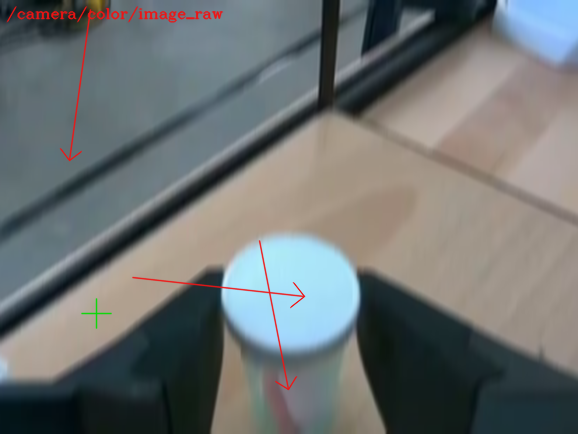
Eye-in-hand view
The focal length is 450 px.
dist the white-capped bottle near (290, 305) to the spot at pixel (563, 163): 24 cm.
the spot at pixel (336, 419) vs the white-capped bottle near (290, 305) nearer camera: The white-capped bottle near (290, 305).
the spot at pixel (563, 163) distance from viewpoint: 27 cm.
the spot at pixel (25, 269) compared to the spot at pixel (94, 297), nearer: The spot at pixel (94, 297).
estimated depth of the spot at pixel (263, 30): 209 cm.
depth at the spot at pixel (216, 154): 151 cm.
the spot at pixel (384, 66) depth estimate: 32 cm.
